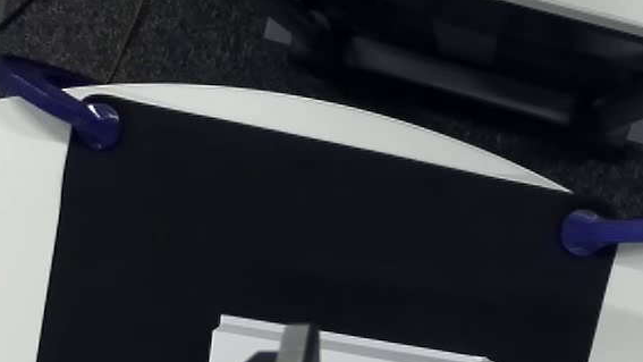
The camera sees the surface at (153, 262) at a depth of 0.55 m.
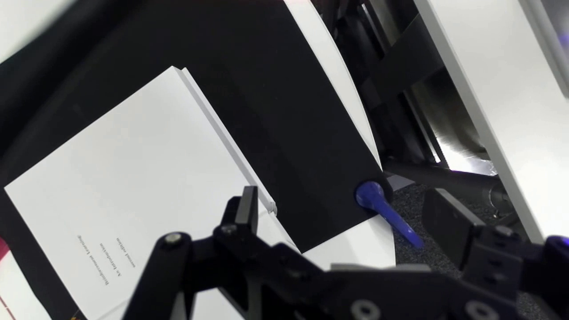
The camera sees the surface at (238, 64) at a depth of 0.34 m.
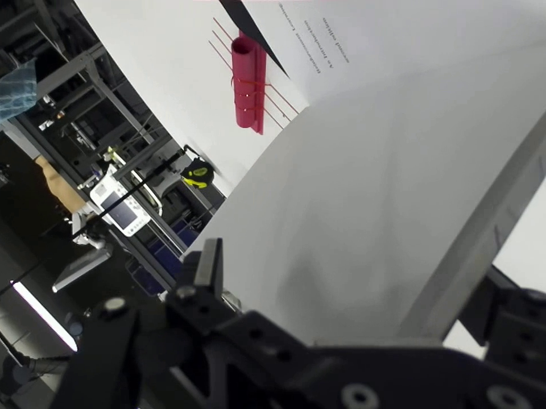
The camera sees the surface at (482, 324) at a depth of 0.13 m.
